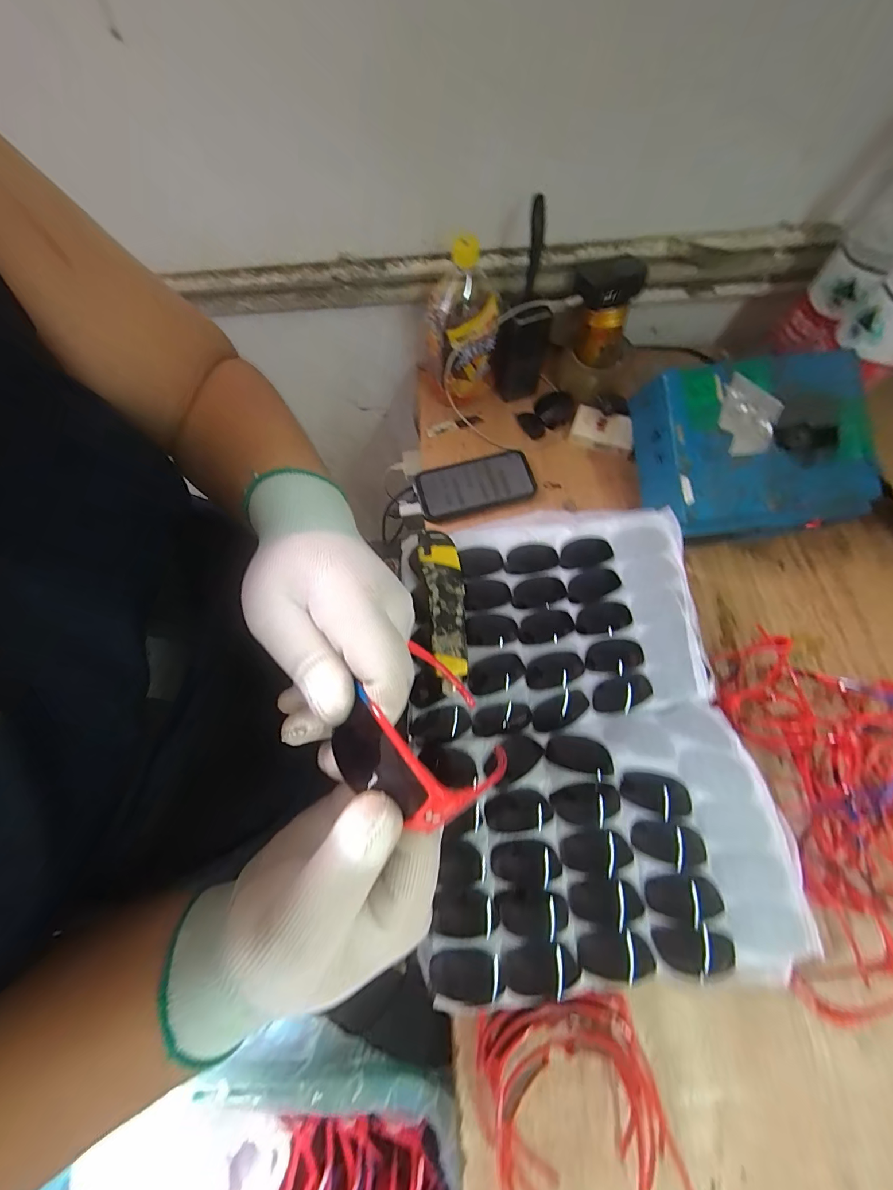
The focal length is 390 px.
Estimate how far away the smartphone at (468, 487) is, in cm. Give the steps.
Edge pixels: (418, 501), (532, 472)
Real size parallel to the image plane ≈ 16.6 cm
Size in the image = √((532 − 418)² + (501 − 472)²) = 118 px
Distance from the camera = focal length × real size / size in the image = 390 × 16.6 / 118 = 54.9 cm
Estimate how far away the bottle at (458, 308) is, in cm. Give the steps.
Edge pixels: (463, 234), (463, 402)
Real size parallel to the image plane ≈ 22.8 cm
Size in the image = 402 − 234 = 168 px
Distance from the camera = focal length × real size / size in the image = 390 × 22.8 / 168 = 52.9 cm
